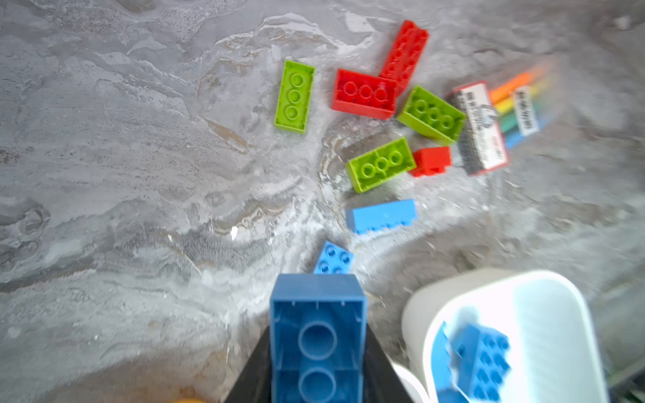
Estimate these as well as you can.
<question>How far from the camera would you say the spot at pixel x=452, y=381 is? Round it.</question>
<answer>about 25 centimeters</answer>
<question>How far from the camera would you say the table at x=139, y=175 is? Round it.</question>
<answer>about 22 centimeters</answer>
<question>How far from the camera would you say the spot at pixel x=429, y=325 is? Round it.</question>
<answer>about 19 centimeters</answer>
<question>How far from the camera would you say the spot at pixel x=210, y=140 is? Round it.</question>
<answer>about 23 centimeters</answer>
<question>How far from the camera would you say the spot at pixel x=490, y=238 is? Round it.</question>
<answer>about 27 centimeters</answer>
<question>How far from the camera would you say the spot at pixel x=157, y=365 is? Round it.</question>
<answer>about 22 centimeters</answer>
